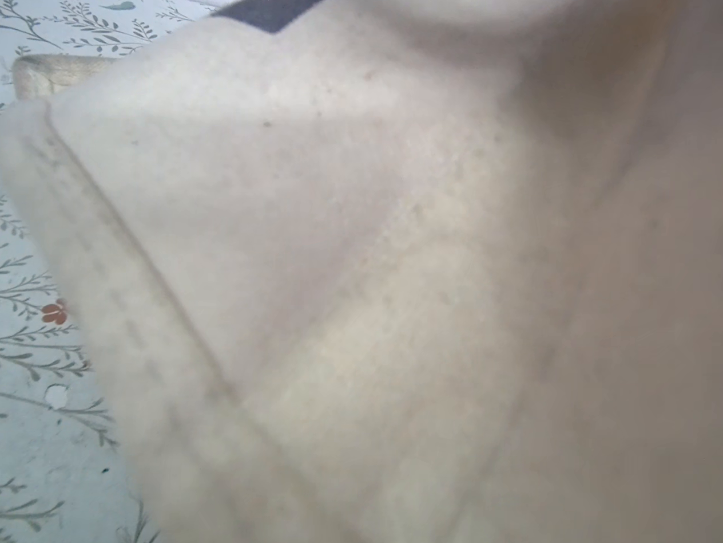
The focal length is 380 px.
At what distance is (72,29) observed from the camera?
329 mm

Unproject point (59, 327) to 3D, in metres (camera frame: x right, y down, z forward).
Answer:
(-0.152, 0.026, 0.211)

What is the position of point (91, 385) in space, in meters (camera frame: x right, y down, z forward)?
(-0.129, 0.050, 0.201)

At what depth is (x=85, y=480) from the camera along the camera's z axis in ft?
0.60

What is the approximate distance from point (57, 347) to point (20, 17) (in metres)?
0.28

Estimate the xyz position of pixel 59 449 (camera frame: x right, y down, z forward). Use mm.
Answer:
(-132, 73, 186)

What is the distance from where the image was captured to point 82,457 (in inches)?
7.30

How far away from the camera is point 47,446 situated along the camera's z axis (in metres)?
0.18

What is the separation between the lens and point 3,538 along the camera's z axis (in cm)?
16.8

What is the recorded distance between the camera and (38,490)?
0.18 metres

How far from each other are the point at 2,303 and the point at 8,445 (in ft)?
0.23

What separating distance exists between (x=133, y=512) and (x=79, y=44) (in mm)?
332

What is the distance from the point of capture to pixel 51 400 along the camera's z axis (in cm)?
19.4

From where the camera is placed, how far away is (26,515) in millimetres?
172

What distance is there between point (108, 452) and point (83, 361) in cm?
4.6

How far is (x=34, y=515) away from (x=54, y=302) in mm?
93

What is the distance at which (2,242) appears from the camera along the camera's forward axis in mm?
227
